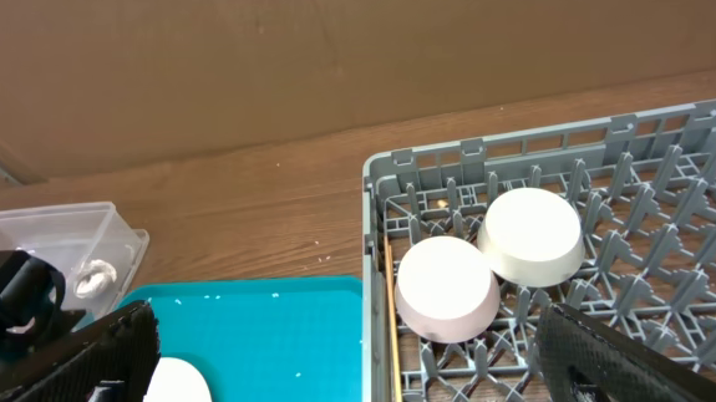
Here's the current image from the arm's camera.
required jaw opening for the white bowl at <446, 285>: 4.2 in
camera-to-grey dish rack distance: 21.6 in
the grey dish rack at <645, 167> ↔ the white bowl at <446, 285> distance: 13.9 in
